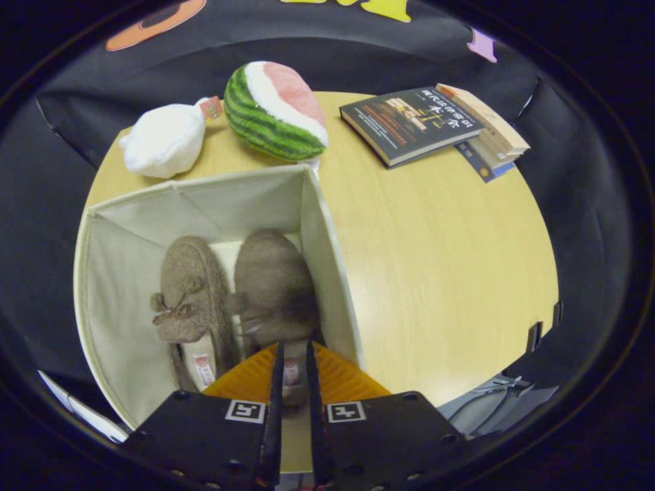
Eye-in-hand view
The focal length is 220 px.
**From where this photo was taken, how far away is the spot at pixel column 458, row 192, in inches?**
About 14.8 in.

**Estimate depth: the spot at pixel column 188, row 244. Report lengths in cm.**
Depth: 20.3 cm.

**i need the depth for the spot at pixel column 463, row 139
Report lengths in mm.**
Estimated at 325 mm.

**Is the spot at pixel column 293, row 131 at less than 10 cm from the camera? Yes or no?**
no

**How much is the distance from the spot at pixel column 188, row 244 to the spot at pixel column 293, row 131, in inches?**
Best guess: 8.0 in.

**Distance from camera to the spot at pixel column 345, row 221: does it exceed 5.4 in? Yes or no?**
yes

